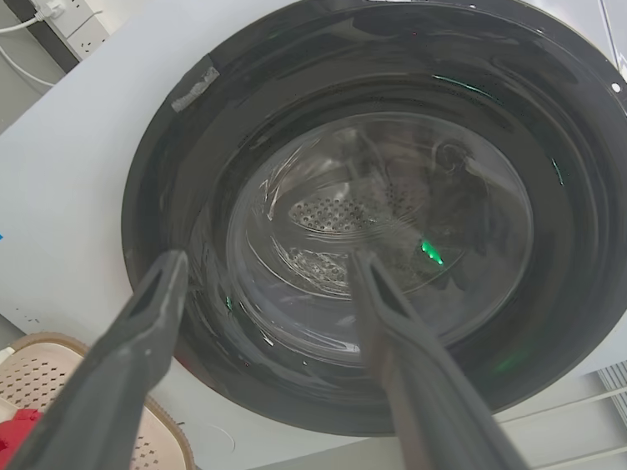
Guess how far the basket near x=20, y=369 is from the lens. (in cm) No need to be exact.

~45 centimetres

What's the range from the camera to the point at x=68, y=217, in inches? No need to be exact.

~17 inches

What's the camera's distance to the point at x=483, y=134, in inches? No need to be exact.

~14 inches

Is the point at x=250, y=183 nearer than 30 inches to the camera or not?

yes

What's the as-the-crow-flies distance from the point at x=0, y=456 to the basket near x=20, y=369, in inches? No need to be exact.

~4 inches

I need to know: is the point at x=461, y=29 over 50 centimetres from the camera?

no

